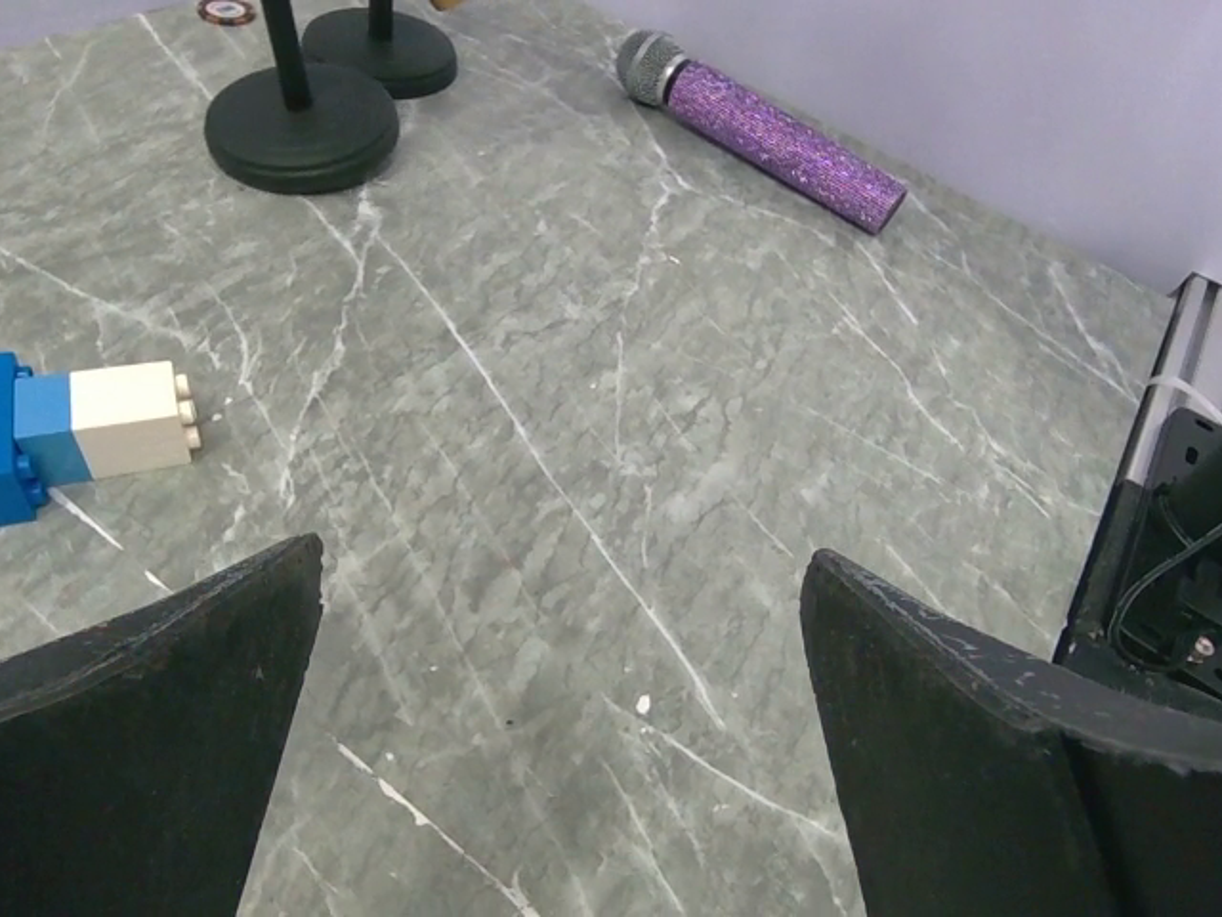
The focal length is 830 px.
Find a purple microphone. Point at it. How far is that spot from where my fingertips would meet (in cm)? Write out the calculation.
Where the fingertips would meet: pixel (559, 560), depth ≈ 14.9 cm
Purple microphone: pixel (764, 146), depth ≈ 58.1 cm
Ahead = object depth − fingertip depth = 58.1 − 14.9 = 43.2 cm
Right of the fingertips ≈ 12.7 cm
Down from the fingertips ≈ -24.2 cm
Straight-line distance = √(ahead² + right² + down²) = √(43.2² + 12.7² + (-24.2)²) = 51.1 cm
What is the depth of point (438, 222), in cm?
49.1
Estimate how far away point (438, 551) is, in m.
0.348
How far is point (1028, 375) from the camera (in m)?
0.503
